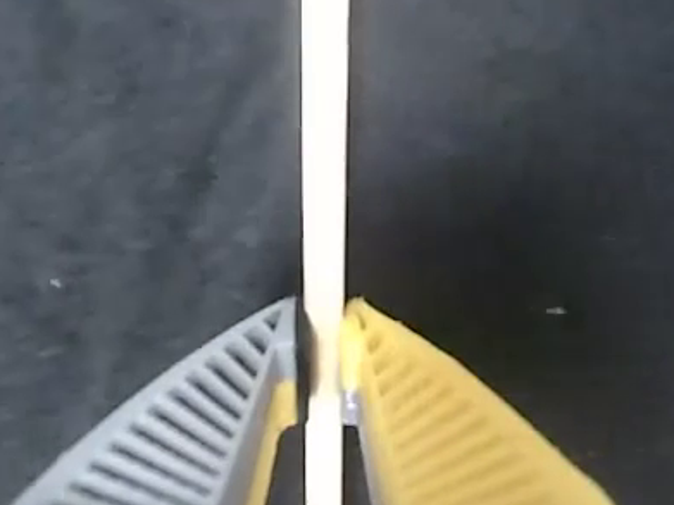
Prompt: For this image, determine the depth of point <73, 43>. Answer in centimetres. No need to be exact. Use a full sentence.
Response: Judging by eye, point <73, 43> is 12 centimetres from the camera.

Prompt: I want to know how far point <143, 18> is from the camera. Answer in centimetres. No need to be exact. Use a full sentence.
Response: Seen from the camera, point <143, 18> lies at a depth of 12 centimetres.

Prompt: I want to know how far point <143, 18> is from point <649, 281>. Answer in centimetres. No need to be exact. Tell me briefly.
Response: Straight-line distance, point <143, 18> to point <649, 281>: 10 centimetres.

